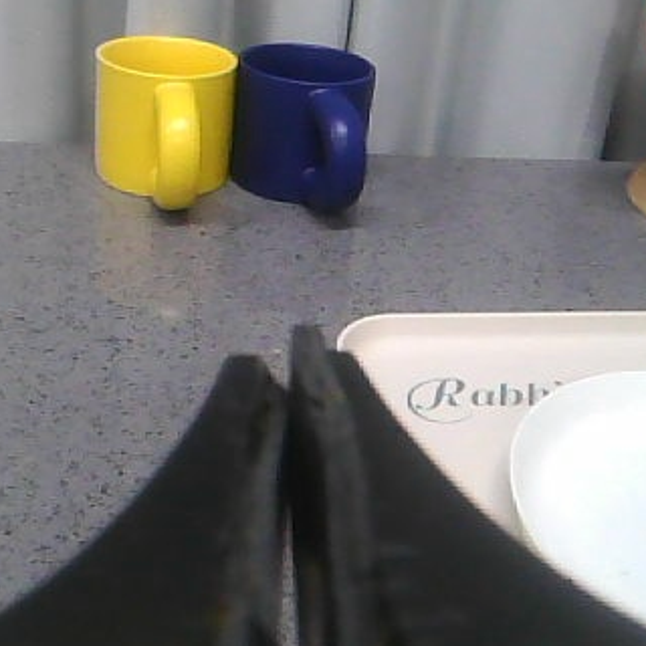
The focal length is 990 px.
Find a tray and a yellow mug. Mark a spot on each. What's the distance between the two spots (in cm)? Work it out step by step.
Tray: at (459, 378), depth ≈ 45.7 cm
Yellow mug: at (164, 112), depth ≈ 56.7 cm
Difference in the image plane ≈ 19.9 cm
Depth difference = 56.7 - 45.7 = 11.0 cm
Total distance = √(difference in the image plane² + depth difference²) = √(19.9² + 11.0²) = 22.7 cm
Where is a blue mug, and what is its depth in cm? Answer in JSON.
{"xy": [303, 97], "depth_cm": 59.0}
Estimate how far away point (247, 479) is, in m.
0.086
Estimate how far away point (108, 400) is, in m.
0.420
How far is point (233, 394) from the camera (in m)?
0.105
